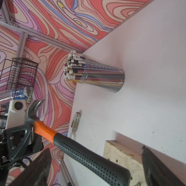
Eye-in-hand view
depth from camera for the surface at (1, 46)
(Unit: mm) 614 mm.
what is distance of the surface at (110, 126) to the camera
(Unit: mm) 404 mm.
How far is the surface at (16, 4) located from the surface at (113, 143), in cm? 68.5 cm.
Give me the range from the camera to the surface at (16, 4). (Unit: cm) 52.0 cm.
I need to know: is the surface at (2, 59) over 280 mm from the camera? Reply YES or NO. YES.
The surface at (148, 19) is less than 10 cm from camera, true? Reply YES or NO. NO.
